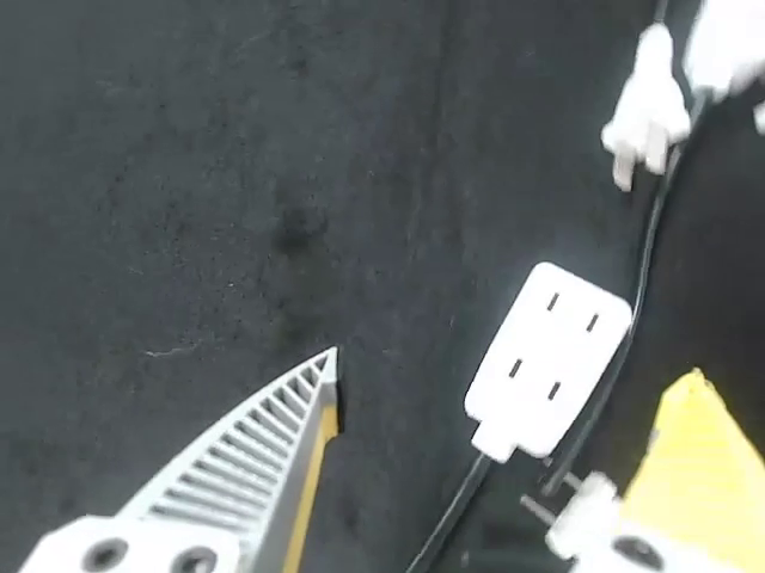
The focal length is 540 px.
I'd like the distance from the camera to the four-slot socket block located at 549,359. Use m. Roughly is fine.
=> 0.15 m.
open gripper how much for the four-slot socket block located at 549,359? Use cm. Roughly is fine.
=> 3 cm.
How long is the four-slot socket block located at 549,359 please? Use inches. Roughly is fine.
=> 2 in.
